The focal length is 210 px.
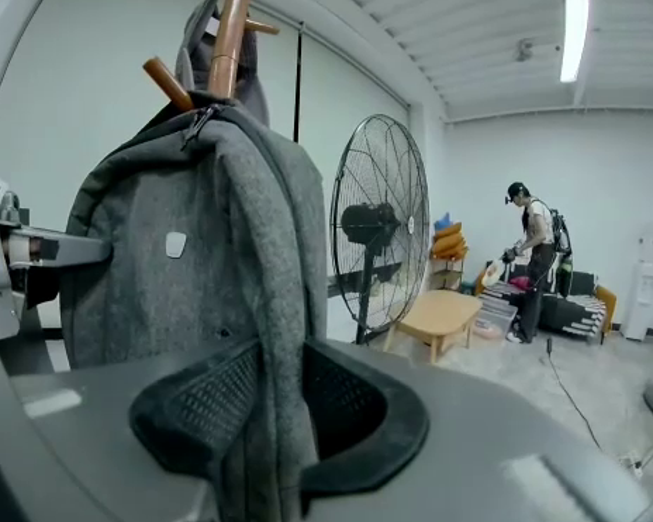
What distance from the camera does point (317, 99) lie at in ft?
4.30

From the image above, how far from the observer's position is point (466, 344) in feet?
6.36

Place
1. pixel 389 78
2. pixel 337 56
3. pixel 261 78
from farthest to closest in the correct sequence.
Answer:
pixel 389 78 > pixel 337 56 > pixel 261 78

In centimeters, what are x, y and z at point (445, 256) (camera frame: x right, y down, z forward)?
(156.1, -2.9, 271.5)

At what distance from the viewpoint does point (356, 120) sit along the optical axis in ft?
5.37

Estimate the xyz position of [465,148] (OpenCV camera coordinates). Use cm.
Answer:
(210.2, -155.9, 269.1)

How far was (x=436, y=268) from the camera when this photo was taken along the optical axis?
3.05m

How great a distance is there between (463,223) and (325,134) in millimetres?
2517

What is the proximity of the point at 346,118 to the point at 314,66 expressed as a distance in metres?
0.49

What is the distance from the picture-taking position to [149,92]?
0.61 meters

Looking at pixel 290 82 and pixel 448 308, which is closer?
pixel 290 82

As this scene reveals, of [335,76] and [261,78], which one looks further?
[335,76]

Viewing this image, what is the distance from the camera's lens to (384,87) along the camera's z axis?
1881mm

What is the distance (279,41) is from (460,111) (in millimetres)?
2865

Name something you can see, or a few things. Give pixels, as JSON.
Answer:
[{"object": "standing fan", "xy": [379, 224]}, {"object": "backpack", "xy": [185, 261]}, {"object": "person", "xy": [539, 263]}]

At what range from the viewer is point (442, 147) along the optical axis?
2699 mm

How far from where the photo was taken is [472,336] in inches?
75.37

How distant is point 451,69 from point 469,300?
2.53 m
